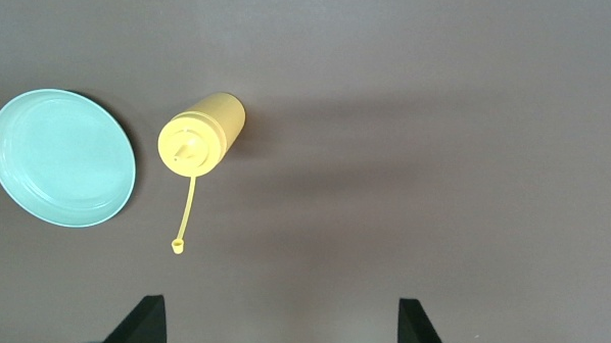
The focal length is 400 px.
(1) If the end effector wanted to touch the mustard bottle seen at (201, 137), how should it shift along each of its own axes?
Solution: left by 93 mm, up by 59 mm and forward by 227 mm
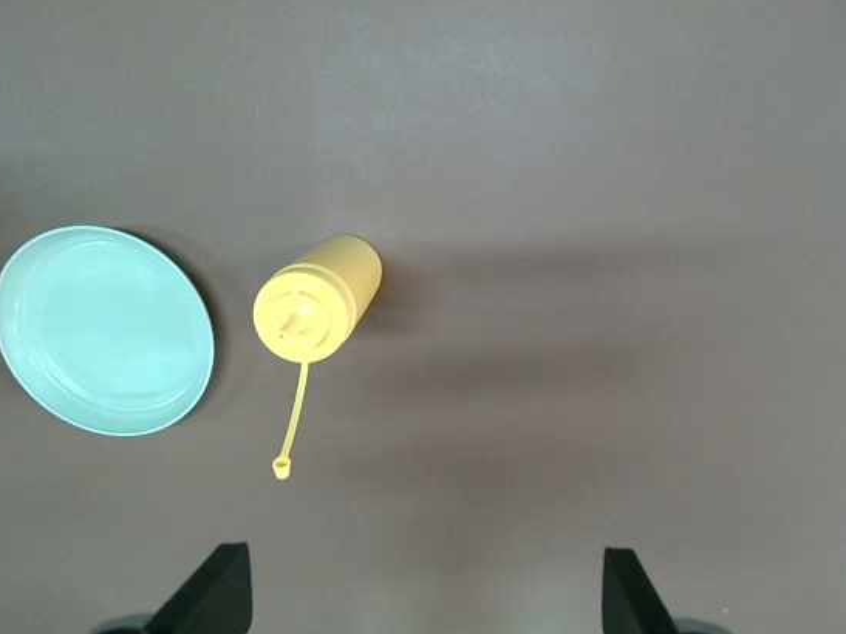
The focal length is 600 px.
(2) If the end effector wanted to touch the yellow squeeze bottle seen at (316, 299), how should it shift along each of its own axes?
Solution: left by 86 mm, up by 62 mm and forward by 226 mm
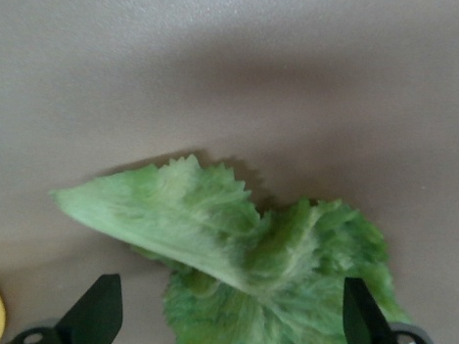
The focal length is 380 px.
(3) If the end effector wanted to touch the leaf seen at (268, 276), how should it shift along each of its own axes?
Solution: right by 14 mm, up by 5 mm and forward by 0 mm
